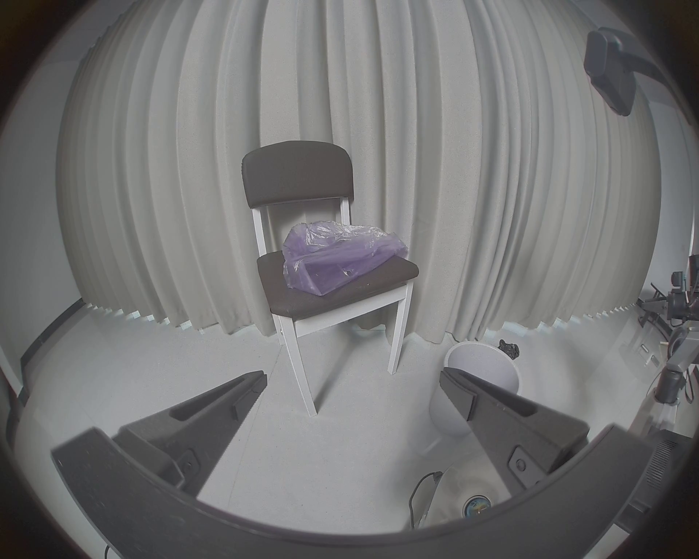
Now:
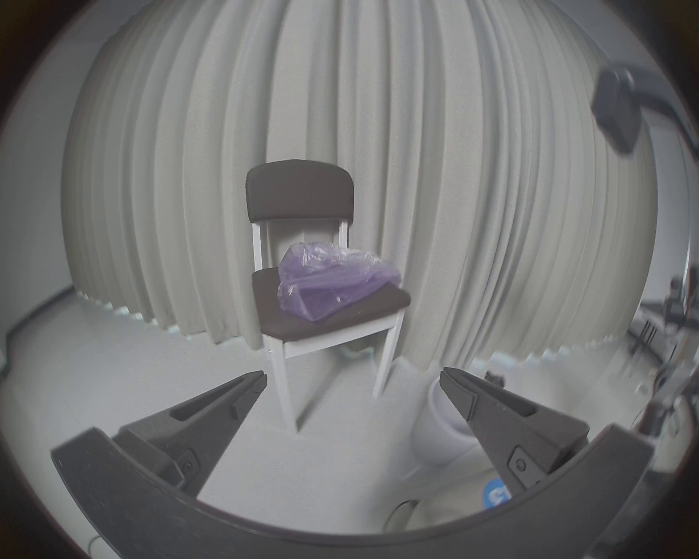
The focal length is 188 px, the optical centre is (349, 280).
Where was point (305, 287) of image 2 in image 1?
[310, 262]
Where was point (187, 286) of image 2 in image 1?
[194, 280]
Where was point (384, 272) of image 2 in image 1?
[389, 245]
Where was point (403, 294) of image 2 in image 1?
[411, 264]
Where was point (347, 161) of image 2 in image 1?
[343, 141]
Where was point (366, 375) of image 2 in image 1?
[380, 351]
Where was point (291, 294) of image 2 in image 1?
[296, 270]
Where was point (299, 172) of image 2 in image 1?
[294, 153]
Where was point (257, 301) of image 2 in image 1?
[265, 283]
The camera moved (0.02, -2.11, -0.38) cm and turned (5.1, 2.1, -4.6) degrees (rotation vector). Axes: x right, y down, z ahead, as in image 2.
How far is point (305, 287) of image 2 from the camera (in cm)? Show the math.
Same point in image 1: (310, 262)
Lens distortion: small
Corrected for the turn = (310, 262) rotated by (-5.1, -2.1, 4.6) degrees = (304, 275)
Parallax in y = 275 - 287 = -12 px
Pixels from centre = 275 - 280 = -5 px
Depth = (focal length × move down - pixels from centre × move ahead) / parallax = (188 × (-2.11) - (-5) × (-0.38)) / (-12) = (-396.68 - 1.9) / (-12) = -398.58 / (-12) = 33.2 cm
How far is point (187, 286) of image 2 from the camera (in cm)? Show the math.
Same point in image 1: (194, 280)
Lens distortion: too large to triangulate
Depth ≈ 72.0 cm
